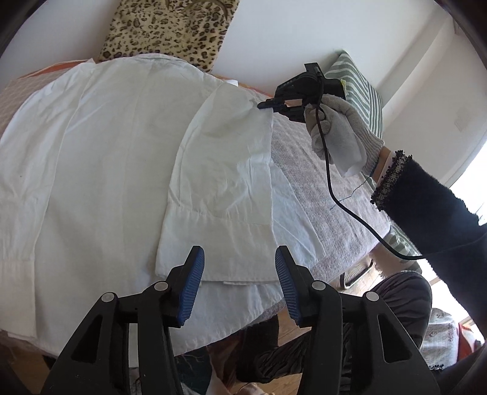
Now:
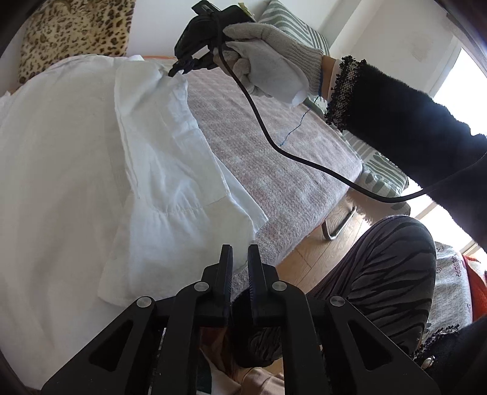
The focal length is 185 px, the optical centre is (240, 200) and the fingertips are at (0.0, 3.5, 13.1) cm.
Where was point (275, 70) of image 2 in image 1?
[347, 140]
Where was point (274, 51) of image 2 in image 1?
[350, 127]
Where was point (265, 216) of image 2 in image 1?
[324, 252]
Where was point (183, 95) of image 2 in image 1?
[268, 131]
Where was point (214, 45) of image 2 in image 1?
[309, 101]
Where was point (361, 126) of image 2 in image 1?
[395, 211]
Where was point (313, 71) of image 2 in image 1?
[373, 154]
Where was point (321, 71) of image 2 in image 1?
[378, 156]
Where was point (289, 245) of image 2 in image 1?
[333, 276]
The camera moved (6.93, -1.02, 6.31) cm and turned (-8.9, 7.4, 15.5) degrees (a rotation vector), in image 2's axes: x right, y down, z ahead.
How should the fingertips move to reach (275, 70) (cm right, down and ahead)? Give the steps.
In image 1: (347, 140)
Lens distortion: too large to triangulate
Estimated depth ≈ 16.4 cm
Right of the camera ≈ 3.8 cm
Down from the camera ≈ -14.2 cm
Offset = (right, down, depth) - fingertips = (3.8, -14.2, 16.4) - (0.0, 3.5, 13.1) = (3.8, -17.7, 3.3) cm
Between the fingers? no
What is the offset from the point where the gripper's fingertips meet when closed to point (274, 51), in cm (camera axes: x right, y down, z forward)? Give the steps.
In image 1: (350, 127)
Lens distortion: too large to triangulate
Estimated depth ≈ 15.6 cm
Right of the camera ≈ 3.8 cm
Down from the camera ≈ -16.8 cm
Offset = (right, down, depth) - fingertips = (3.8, -16.8, 15.6) - (0.0, 3.5, 13.1) = (3.8, -20.3, 2.5) cm
Between the fingers? no
